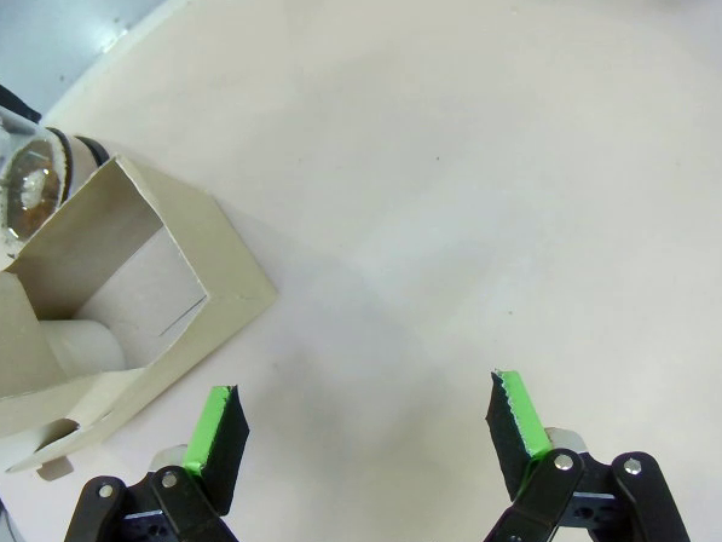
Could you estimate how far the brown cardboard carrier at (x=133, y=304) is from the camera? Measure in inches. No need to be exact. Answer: 10 inches.
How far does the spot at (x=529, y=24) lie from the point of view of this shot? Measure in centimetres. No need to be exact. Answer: 24 centimetres.
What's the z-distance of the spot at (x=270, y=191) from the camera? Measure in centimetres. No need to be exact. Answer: 25 centimetres.
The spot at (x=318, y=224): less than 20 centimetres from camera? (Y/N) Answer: N.
